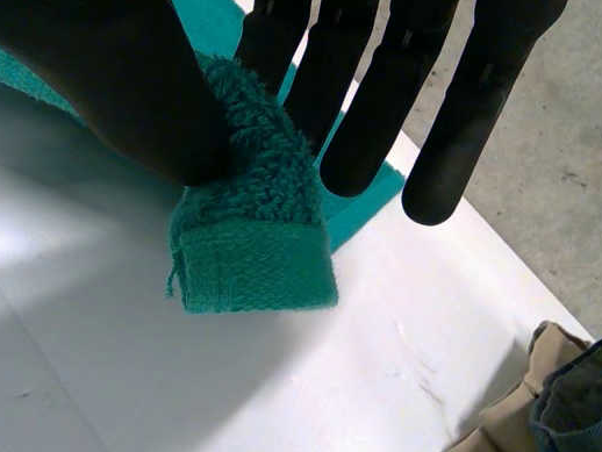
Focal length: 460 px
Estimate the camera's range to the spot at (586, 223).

0.543m

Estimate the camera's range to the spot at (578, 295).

0.567m

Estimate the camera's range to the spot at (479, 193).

0.589m

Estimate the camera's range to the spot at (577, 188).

0.538m

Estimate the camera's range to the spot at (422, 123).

0.599m

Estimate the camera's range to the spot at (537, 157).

0.549m

